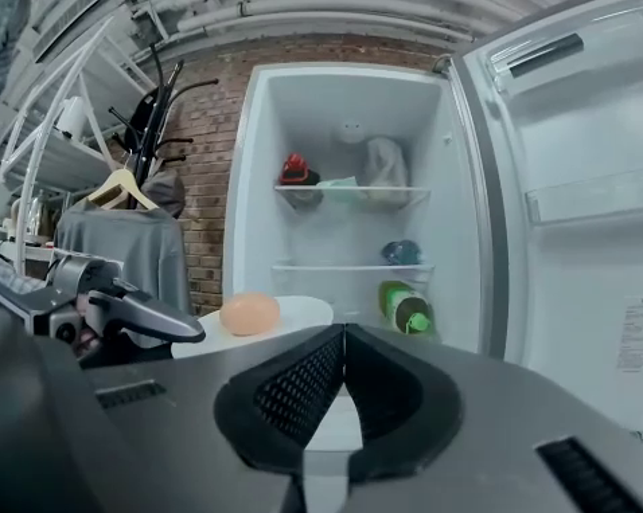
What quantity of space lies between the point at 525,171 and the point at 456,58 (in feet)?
1.006

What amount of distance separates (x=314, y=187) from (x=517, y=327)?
50.6cm

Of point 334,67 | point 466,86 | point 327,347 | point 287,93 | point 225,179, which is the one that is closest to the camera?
point 327,347

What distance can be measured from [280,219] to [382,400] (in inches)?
21.71

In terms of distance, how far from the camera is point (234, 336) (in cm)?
18.7

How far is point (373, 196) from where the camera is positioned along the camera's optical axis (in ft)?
1.958

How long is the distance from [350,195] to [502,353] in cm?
51.0

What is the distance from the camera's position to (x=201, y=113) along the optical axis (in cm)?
96.6

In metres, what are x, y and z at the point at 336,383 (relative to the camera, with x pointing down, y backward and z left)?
(0.071, -0.106, -0.007)

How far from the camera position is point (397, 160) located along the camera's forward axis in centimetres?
55.8

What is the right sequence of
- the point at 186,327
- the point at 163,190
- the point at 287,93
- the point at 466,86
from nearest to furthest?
the point at 186,327
the point at 466,86
the point at 287,93
the point at 163,190

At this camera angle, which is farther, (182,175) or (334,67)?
(182,175)

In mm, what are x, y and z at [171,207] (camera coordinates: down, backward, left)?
(-133, -539, 453)

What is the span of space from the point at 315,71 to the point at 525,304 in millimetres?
597

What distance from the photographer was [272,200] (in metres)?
0.498

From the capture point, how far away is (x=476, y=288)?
1.040 ft

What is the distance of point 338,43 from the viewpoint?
90.9 cm

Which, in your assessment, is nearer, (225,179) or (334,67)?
(334,67)

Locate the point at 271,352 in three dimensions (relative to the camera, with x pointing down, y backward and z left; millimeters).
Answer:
(40, -83, 21)

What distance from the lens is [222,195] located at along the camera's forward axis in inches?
37.46

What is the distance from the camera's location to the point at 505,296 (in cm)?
24.6

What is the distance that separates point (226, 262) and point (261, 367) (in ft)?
1.055

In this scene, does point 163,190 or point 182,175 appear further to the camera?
point 182,175
